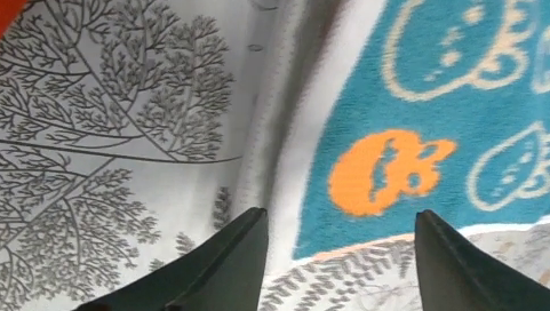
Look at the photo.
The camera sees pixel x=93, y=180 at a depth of 14.8 cm.
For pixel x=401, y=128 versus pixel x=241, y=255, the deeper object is pixel x=401, y=128.
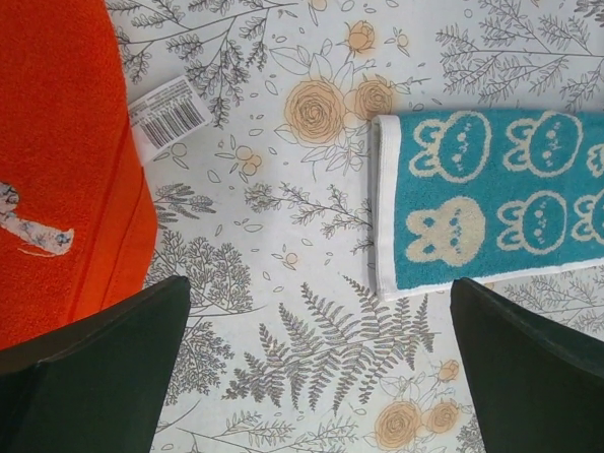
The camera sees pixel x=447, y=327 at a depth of 32.8 cm.
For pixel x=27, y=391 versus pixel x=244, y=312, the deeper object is pixel x=244, y=312.
